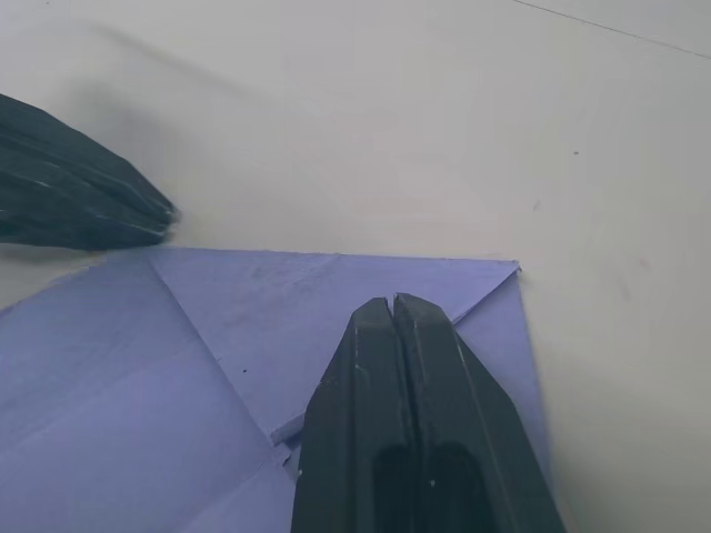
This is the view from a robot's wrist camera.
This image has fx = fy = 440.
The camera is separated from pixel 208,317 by 4.2 in.
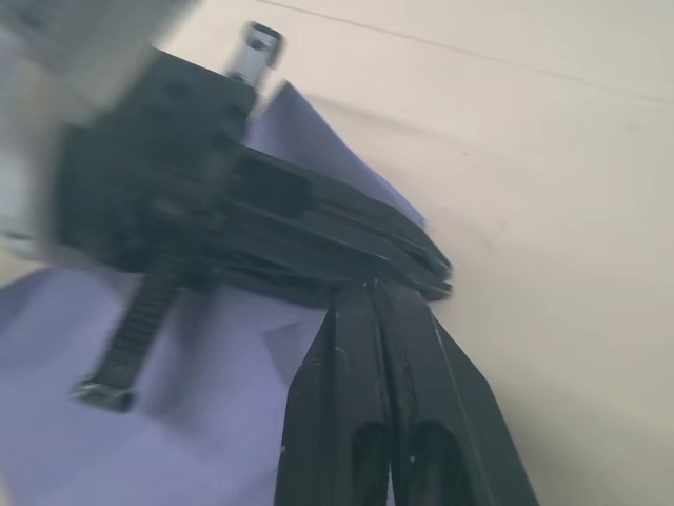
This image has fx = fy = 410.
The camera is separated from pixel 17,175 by 3.4 in.
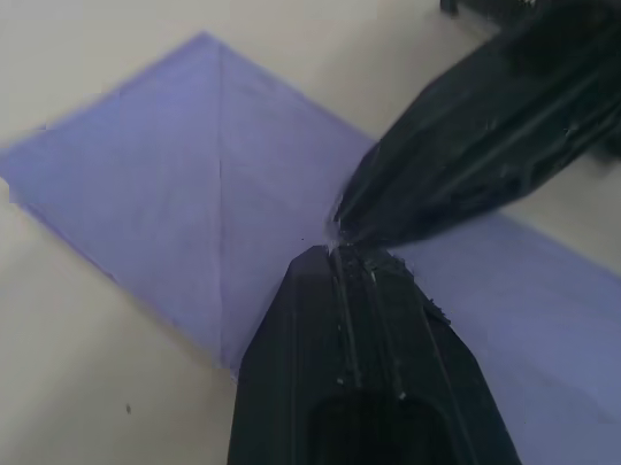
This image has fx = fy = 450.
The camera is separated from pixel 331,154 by 4.6 in.
